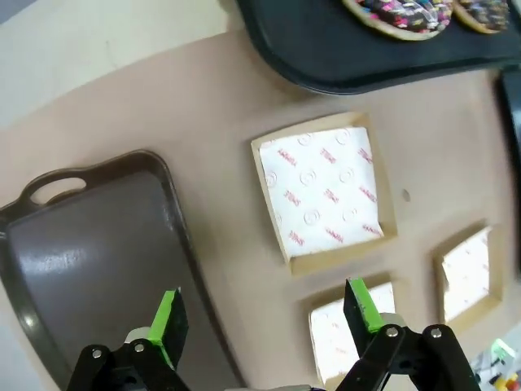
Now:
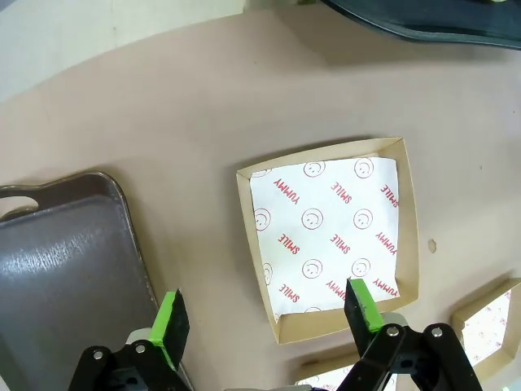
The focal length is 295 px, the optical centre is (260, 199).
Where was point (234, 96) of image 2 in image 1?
[243, 90]
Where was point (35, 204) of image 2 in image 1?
[83, 184]
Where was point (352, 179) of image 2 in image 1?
[335, 145]
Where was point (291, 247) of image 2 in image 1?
[294, 200]
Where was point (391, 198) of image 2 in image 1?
[367, 158]
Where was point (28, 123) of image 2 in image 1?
[71, 120]
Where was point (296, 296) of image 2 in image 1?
[302, 241]
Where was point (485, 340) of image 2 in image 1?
[470, 284]
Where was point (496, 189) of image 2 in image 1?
[457, 149]
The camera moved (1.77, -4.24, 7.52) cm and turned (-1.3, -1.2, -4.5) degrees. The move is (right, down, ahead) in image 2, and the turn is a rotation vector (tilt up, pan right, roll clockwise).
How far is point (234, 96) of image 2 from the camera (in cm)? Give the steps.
Match in image 1: (243, 90)
Lens distortion: small
Without the rotation = (243, 90) rotated by (1.3, 1.2, 4.5) degrees = (258, 82)
Shift in x = 258 - 234 = 24 px
Pixels from centre = 258 - 260 = -2 px
Depth = (focal length * move right - pixels from centre * move ahead) / shift = (295 * 1.77 - (-2) * 7.52) / 24 = (522.15 - (-15.04)) / 24 = 537.19 / 24 = 22.4 cm
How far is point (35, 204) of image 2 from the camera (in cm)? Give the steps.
Match in image 1: (83, 184)
Lens distortion: too large to triangulate
Estimated depth ≈ 21.9 cm
